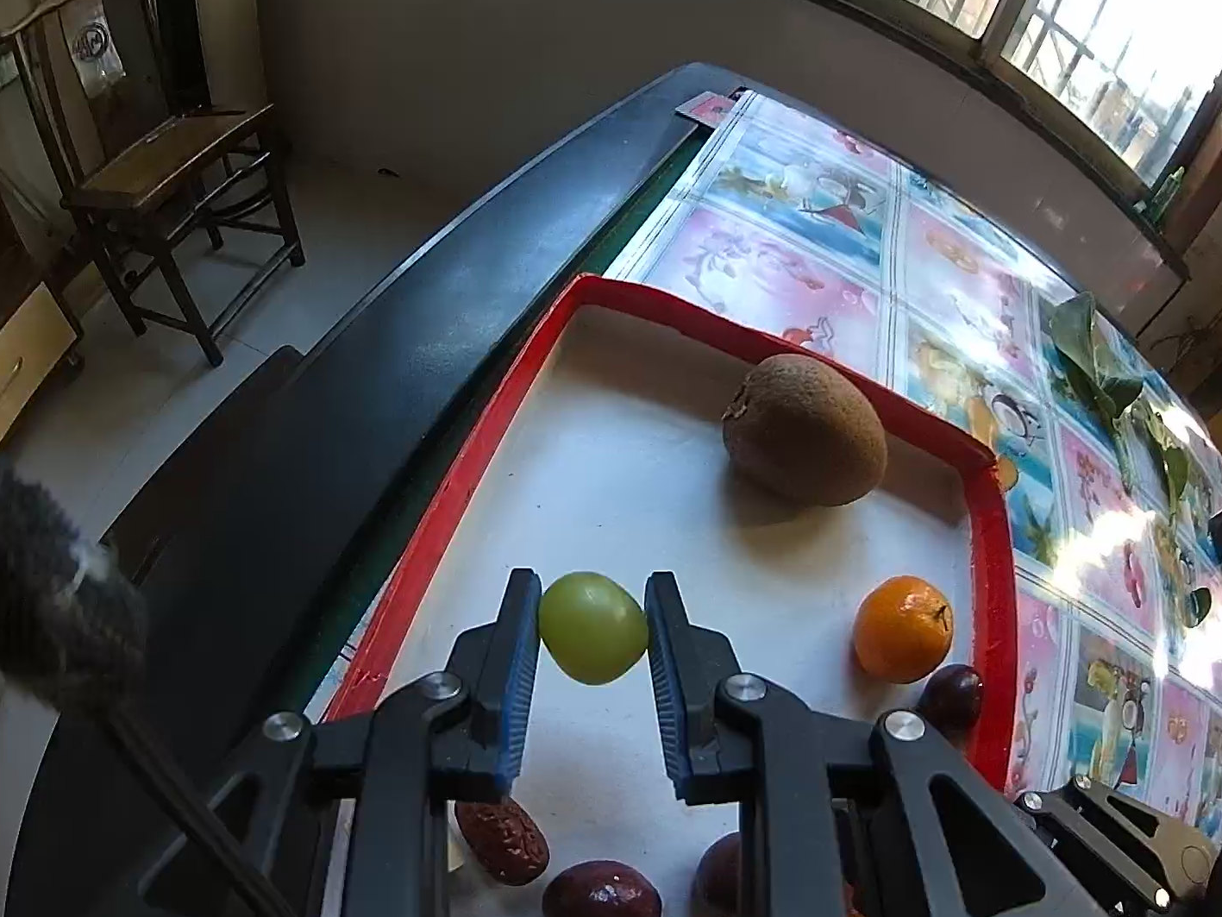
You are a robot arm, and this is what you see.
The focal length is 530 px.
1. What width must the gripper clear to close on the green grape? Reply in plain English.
About 26 mm, judging by the image.
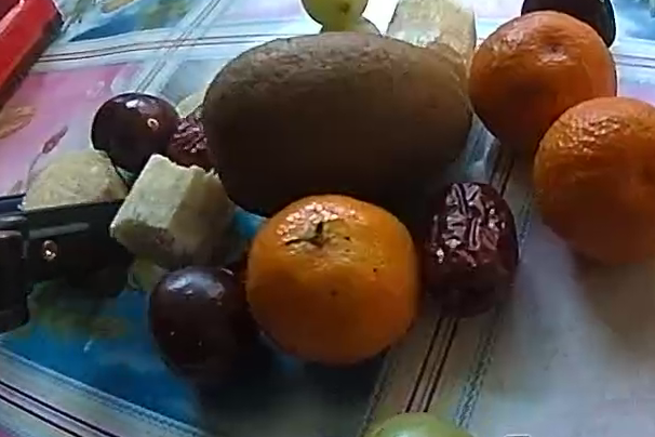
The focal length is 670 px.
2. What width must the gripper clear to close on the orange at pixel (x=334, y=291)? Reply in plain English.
About 35 mm, judging by the image.
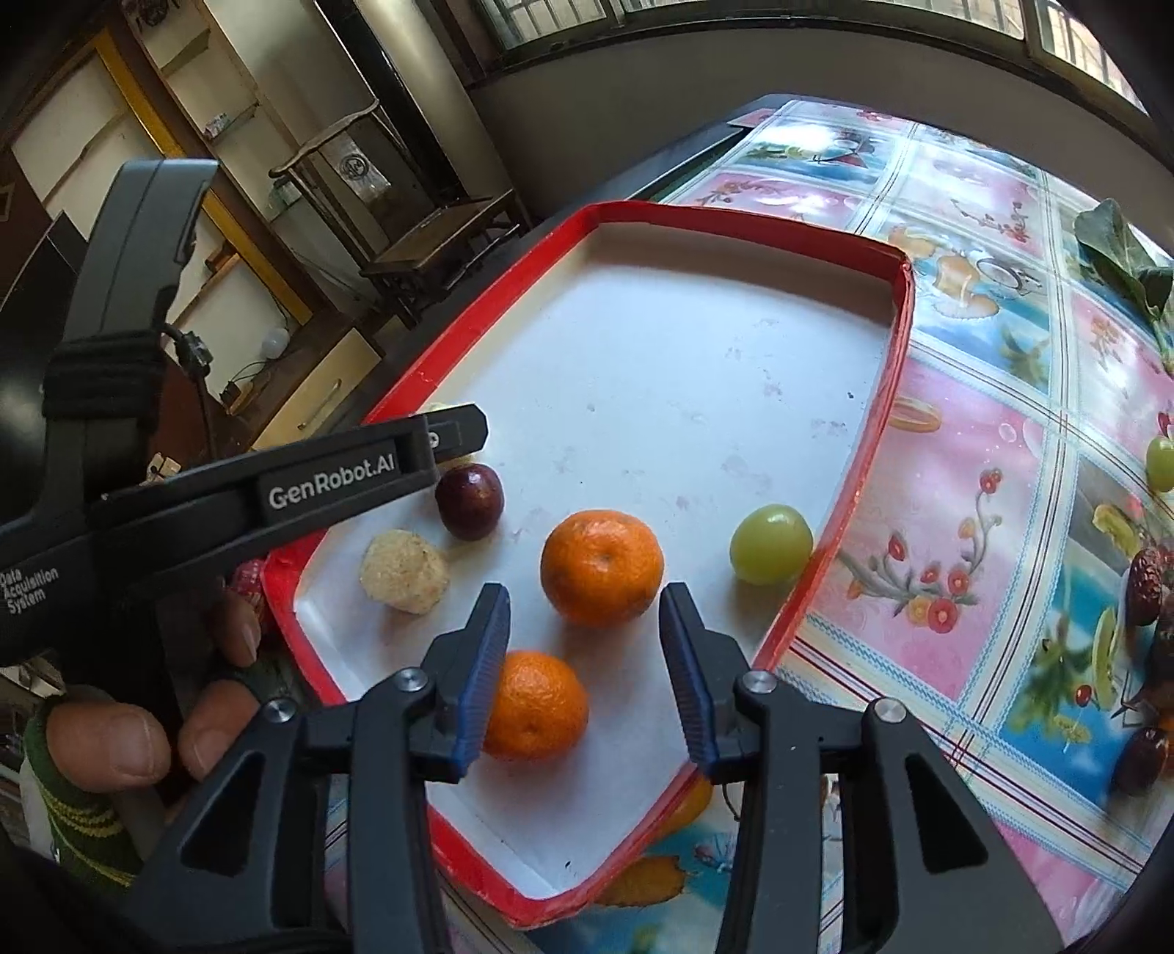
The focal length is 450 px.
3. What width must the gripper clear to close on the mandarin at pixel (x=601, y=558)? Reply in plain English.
About 36 mm, judging by the image.
